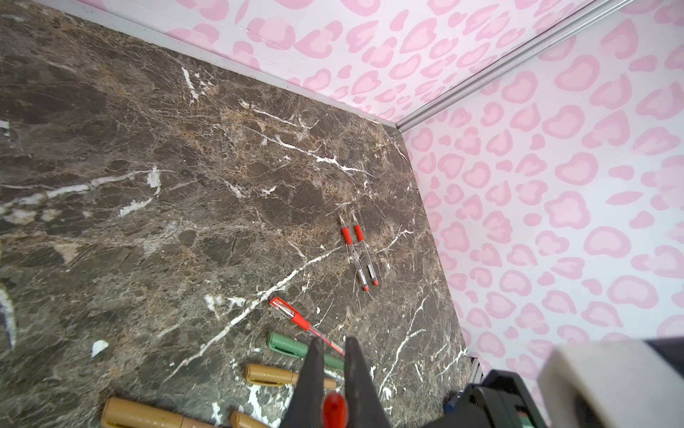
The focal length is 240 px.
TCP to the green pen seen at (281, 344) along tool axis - 13 centimeters.
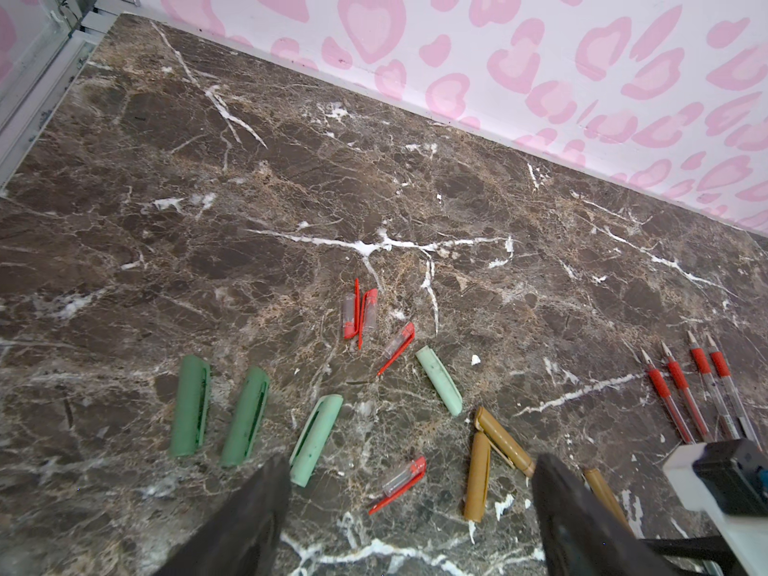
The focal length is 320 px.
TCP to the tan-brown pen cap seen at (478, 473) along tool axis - 10 centimeters.
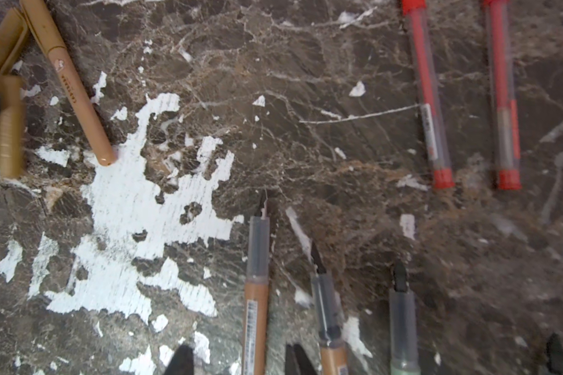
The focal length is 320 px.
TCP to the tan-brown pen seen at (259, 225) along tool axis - 7 centimeters.
